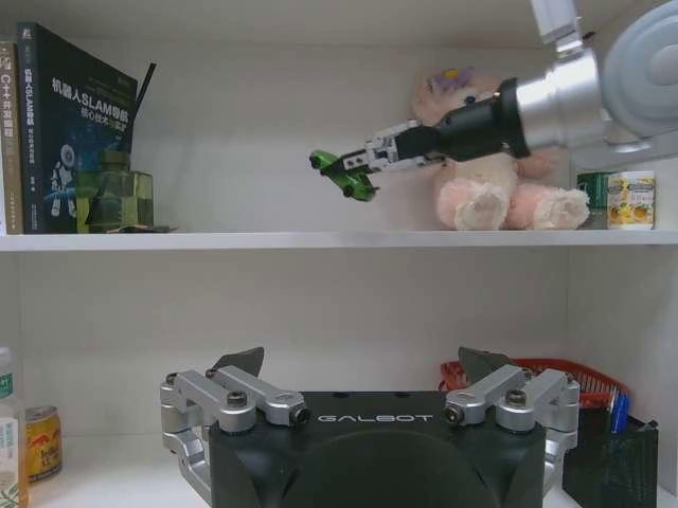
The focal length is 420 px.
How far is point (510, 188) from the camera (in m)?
0.60
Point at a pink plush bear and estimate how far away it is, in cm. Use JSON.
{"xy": [481, 195], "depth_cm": 51.3}
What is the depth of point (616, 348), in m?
0.64
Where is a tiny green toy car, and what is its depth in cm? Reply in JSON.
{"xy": [354, 182], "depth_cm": 43.7}
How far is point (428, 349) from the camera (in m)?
0.75
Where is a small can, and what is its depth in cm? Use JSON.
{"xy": [43, 423], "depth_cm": 58.0}
